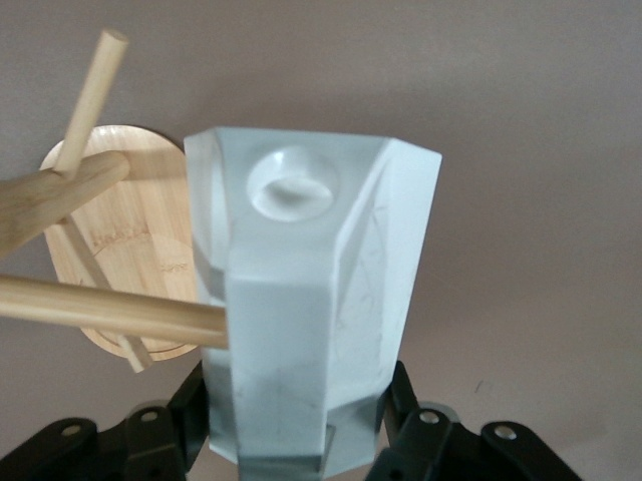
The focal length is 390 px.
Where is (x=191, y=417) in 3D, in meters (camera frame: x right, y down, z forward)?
(-0.043, 0.056, 0.125)

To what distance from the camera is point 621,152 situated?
18.20 inches

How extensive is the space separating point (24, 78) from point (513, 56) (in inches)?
17.15

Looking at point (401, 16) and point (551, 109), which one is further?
point (551, 109)

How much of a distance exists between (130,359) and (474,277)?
1.257 feet

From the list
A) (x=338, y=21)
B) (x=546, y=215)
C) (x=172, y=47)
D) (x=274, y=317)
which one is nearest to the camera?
(x=274, y=317)

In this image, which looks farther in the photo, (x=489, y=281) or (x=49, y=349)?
(x=489, y=281)

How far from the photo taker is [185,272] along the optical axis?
1.183ft

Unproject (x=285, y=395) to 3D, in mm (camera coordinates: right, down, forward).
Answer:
(-10, 38, 98)

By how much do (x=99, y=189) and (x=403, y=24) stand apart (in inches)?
11.57

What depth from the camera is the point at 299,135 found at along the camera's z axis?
10.1 cm

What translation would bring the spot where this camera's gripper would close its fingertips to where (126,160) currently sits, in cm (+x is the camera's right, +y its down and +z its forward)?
(-15.2, -13.1, 15.4)

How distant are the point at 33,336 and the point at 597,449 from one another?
0.805 meters

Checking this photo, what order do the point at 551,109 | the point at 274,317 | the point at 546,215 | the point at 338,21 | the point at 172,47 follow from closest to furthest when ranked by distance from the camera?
the point at 274,317, the point at 172,47, the point at 338,21, the point at 551,109, the point at 546,215

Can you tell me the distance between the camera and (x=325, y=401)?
0.100 meters

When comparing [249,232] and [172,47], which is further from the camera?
[172,47]

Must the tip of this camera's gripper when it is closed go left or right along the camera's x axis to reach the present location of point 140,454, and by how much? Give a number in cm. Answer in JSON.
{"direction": "left", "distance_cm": 3.3}

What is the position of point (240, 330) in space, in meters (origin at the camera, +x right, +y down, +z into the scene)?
(-0.019, 0.019, 0.087)

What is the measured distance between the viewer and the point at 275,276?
8.1cm

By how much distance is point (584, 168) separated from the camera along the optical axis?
0.455 metres

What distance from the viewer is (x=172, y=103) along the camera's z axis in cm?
32.5

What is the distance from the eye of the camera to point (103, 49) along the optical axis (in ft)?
0.531

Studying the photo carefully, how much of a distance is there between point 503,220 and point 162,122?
14.64 inches

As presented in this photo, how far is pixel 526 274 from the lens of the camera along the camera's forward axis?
1.574ft

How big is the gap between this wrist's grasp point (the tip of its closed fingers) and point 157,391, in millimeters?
298

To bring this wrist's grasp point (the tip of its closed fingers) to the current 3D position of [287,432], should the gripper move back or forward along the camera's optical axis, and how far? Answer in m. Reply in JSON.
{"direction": "back", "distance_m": 0.059}

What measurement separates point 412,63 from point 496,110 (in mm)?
107
